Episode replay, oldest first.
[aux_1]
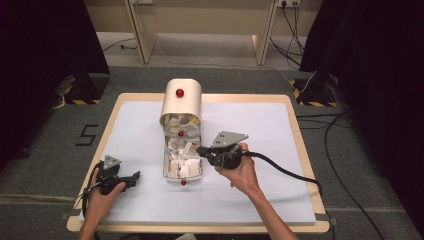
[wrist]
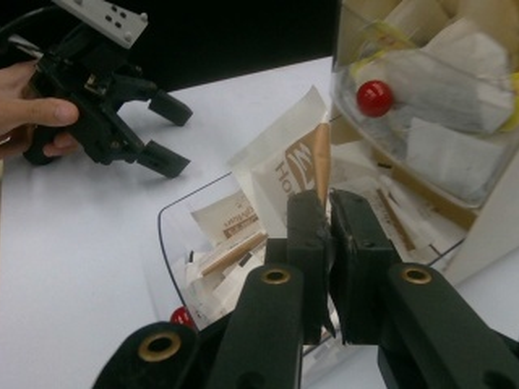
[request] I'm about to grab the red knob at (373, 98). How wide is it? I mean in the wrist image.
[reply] 0.7 inches wide.
